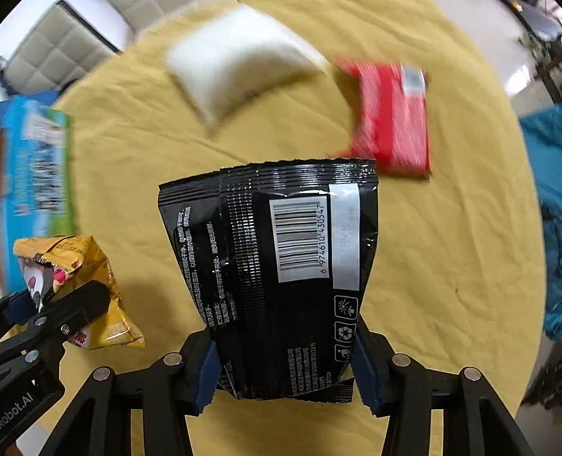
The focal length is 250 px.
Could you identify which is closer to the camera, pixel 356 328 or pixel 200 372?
pixel 200 372

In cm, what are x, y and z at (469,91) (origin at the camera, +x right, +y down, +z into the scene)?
(17.8, -13.7, 15.7)

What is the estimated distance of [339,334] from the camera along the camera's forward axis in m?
0.090

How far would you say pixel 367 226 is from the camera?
0.078 m

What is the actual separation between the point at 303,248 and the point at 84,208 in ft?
0.981

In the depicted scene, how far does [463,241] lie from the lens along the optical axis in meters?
0.155

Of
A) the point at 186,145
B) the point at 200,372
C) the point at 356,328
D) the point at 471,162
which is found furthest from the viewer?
the point at 186,145

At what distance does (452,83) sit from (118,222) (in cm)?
36.5

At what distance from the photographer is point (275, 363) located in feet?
0.309

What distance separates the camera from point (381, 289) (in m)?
0.170

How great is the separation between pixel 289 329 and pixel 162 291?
0.546 feet

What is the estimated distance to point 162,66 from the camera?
0.735 feet

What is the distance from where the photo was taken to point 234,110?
203mm

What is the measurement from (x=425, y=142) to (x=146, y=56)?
33.7 cm

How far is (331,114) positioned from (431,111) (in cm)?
8.9

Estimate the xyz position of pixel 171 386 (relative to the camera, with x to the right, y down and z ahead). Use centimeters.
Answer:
(-3.5, 4.9, 6.1)

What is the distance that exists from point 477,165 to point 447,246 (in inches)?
3.07

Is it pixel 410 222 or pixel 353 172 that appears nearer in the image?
pixel 353 172

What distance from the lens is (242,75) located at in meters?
0.183

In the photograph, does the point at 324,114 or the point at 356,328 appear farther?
the point at 324,114

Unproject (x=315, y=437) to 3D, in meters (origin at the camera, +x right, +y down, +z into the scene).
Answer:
(0.032, 0.202, 0.173)

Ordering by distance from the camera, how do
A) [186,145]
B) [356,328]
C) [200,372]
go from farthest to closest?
[186,145], [356,328], [200,372]

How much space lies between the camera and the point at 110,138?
233 millimetres
